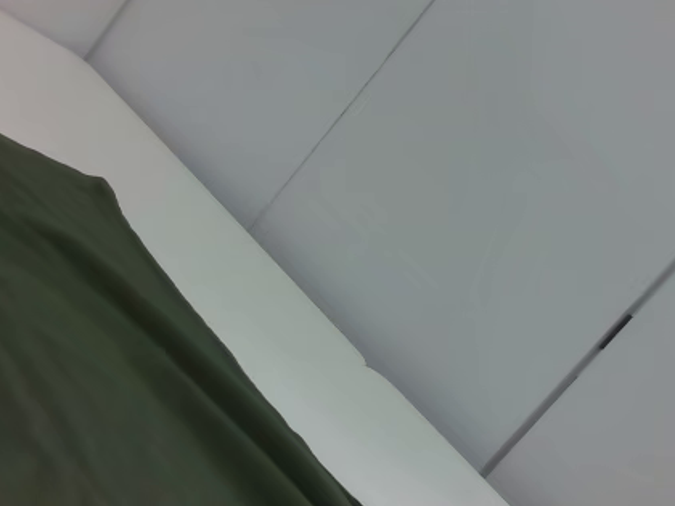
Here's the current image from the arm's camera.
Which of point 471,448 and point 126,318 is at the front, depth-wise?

point 126,318

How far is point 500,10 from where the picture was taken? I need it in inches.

~38.9 inches

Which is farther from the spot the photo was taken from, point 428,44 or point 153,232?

point 428,44

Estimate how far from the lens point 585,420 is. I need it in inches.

~34.5 inches

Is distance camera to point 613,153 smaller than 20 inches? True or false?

false

